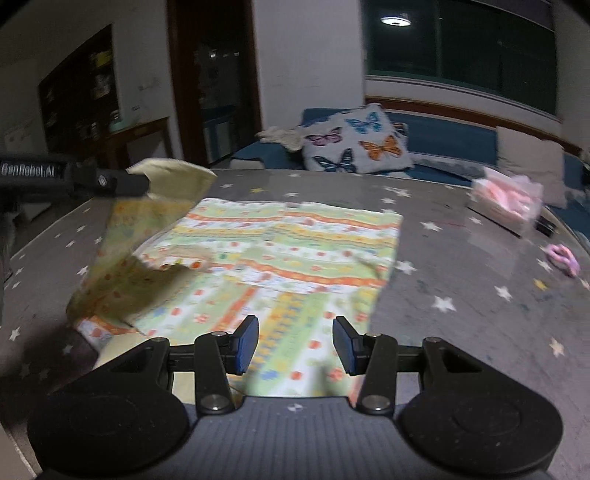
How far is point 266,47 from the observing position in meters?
1.607

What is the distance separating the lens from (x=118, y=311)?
246mm

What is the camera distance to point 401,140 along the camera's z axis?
4.786 ft

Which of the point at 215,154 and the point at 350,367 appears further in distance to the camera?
the point at 215,154

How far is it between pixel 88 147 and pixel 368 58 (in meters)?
2.564

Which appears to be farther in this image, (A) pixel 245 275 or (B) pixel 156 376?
(A) pixel 245 275

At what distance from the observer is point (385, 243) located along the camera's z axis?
0.324 meters

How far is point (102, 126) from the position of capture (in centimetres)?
203.8

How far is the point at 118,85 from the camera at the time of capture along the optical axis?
2.033 meters

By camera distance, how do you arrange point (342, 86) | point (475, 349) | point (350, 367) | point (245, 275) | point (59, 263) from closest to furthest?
point (350, 367)
point (475, 349)
point (245, 275)
point (59, 263)
point (342, 86)

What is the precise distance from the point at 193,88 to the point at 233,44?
6.076 feet

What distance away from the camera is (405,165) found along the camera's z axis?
1.409 metres

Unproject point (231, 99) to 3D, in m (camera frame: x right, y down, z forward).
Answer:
(-0.971, -2.377, 3.629)

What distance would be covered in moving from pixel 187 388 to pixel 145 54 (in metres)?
2.904

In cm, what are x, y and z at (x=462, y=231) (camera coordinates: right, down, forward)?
(25.1, -3.6, 35.5)

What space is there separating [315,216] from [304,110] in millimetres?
1677

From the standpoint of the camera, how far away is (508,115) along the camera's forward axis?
1633 mm

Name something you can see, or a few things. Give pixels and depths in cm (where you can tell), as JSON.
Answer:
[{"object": "blue window bench", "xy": [454, 142]}, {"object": "wooden table", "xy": [140, 135], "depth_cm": 191.4}, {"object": "star-patterned grey bed cover", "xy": [461, 259], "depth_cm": 30.1}, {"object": "butterfly cushion", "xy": [356, 142], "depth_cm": 142.5}, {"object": "dark window", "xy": [461, 52]}]
